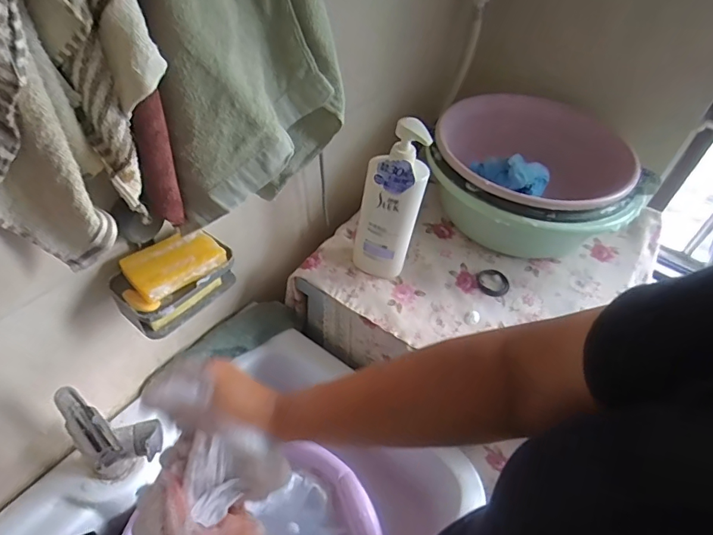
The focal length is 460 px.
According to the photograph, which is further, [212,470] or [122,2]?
[212,470]

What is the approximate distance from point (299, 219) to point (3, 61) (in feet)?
1.861

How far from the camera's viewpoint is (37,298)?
0.483 meters

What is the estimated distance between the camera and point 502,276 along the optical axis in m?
0.805

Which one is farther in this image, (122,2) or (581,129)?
(581,129)

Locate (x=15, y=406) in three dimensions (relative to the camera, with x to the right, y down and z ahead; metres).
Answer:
(-0.398, 0.163, 0.529)

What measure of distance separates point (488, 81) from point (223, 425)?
1138mm

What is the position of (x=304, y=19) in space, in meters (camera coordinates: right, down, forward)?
(-0.049, -0.235, 0.434)

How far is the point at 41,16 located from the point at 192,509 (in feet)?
1.244

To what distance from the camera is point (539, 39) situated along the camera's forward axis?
1009mm

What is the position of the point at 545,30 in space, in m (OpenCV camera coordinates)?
(0.395, -0.495, 0.970)

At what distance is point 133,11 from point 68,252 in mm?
237

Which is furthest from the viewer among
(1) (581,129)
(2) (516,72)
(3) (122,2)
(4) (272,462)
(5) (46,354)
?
(2) (516,72)

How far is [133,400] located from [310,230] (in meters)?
0.417

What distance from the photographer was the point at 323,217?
0.872 meters

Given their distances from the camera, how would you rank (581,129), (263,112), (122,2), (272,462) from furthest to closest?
1. (581,129)
2. (263,112)
3. (272,462)
4. (122,2)

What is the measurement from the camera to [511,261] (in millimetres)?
832

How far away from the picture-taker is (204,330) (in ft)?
2.463

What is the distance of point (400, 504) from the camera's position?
0.768m

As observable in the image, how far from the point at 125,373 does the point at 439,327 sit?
18.66 inches

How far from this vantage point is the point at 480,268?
0.820 m

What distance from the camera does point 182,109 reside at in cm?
41.7

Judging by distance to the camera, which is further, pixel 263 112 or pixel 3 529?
pixel 3 529
